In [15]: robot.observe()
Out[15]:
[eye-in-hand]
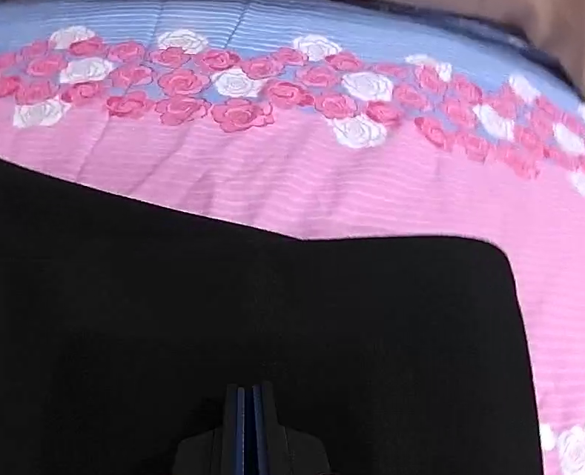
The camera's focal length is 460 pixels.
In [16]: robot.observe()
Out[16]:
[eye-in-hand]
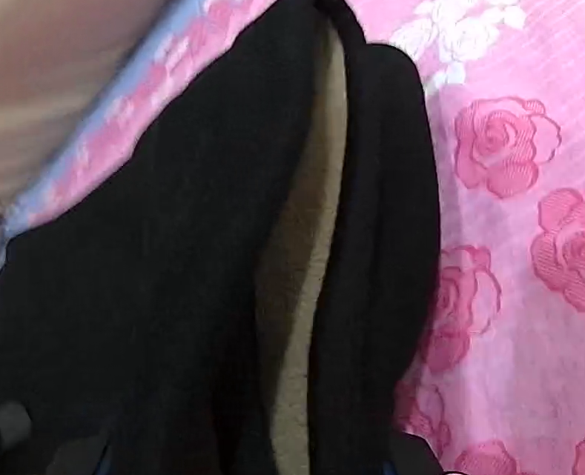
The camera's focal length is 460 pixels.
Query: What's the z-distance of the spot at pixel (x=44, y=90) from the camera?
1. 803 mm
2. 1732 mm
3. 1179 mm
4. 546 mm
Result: 4.
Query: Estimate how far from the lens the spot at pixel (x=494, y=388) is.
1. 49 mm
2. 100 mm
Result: 2.
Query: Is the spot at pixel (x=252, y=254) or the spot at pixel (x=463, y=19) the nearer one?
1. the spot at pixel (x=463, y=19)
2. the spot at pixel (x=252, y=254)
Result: 2.
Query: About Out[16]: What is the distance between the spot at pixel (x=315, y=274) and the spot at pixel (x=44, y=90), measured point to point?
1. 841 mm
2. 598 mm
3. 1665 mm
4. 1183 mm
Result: 2.
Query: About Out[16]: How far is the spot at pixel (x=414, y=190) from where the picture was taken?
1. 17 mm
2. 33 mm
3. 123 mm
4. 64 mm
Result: 3.
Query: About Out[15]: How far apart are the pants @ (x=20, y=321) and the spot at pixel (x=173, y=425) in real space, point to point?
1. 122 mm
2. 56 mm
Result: 2.
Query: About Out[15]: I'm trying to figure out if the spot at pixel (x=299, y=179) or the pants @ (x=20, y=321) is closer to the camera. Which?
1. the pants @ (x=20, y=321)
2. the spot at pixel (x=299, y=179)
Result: 1.
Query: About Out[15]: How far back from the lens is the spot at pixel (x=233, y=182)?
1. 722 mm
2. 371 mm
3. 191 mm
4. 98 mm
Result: 3.
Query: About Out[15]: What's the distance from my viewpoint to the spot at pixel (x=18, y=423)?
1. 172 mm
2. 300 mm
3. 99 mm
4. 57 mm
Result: 3.
